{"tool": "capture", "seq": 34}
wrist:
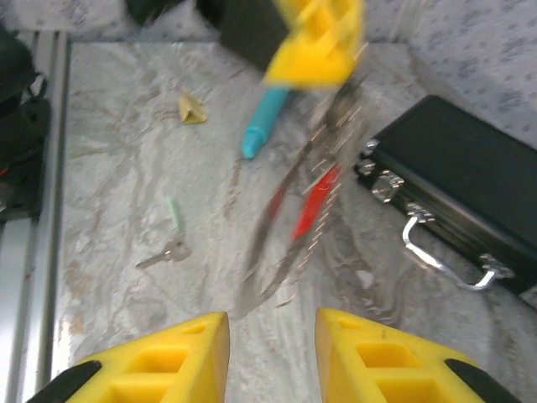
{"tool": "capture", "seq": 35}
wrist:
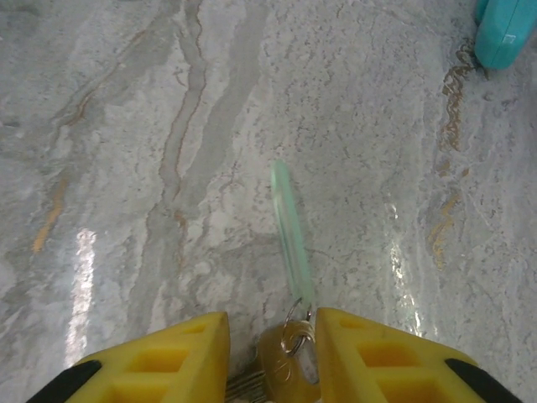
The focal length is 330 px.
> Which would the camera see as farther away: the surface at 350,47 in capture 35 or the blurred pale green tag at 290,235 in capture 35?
surface at 350,47 in capture 35
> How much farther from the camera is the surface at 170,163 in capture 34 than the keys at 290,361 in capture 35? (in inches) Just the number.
12
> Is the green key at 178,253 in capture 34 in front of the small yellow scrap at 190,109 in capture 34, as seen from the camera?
Yes.
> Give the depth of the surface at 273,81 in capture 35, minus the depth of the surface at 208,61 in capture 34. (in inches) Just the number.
-17
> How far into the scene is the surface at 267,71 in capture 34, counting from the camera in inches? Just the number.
6
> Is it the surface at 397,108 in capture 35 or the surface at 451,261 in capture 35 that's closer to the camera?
surface at 451,261 in capture 35
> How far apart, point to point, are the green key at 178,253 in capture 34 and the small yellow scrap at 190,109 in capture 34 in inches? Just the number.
9
